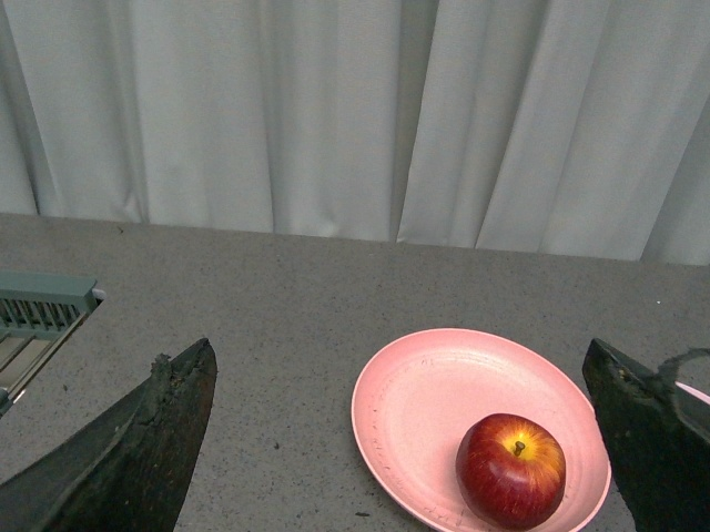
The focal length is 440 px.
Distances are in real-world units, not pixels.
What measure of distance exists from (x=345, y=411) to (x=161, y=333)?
0.24 m

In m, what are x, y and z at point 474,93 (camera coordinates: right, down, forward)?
(0.158, -0.236, 0.581)

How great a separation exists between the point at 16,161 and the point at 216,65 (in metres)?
0.37

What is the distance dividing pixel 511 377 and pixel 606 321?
199mm

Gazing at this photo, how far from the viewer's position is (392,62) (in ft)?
1.85

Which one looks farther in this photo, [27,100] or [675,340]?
[27,100]

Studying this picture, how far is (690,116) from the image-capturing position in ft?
1.90

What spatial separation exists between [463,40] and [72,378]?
1.908ft

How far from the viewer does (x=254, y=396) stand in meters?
0.44

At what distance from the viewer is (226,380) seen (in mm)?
452

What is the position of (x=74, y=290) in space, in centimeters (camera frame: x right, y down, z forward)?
(-35.1, 2.3, 55.3)

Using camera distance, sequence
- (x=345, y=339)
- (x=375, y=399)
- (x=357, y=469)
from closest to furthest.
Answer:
(x=357, y=469), (x=375, y=399), (x=345, y=339)

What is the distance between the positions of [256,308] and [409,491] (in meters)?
0.29

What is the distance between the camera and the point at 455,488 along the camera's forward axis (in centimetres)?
36.2

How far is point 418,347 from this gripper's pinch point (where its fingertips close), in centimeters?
38.6

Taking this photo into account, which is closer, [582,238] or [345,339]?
[345,339]

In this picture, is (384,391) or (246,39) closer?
(384,391)

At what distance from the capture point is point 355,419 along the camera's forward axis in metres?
0.39

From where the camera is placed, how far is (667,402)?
76 mm

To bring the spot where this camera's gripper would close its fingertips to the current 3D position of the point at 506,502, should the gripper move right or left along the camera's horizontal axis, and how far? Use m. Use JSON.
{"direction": "right", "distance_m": 0.093}

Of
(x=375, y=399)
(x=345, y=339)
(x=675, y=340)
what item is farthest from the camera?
(x=675, y=340)

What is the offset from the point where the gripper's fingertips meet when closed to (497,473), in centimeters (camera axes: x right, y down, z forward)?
(8.9, 12.1, 20.3)

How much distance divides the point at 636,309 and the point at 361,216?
40.9 cm

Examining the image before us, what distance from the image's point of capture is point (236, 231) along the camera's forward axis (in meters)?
0.72

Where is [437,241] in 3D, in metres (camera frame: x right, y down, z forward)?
(0.133, -0.050, 0.706)

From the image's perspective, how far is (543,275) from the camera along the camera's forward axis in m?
0.66

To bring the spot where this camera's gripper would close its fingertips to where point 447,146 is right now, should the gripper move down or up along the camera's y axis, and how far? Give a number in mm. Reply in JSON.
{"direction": "up", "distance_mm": 193}
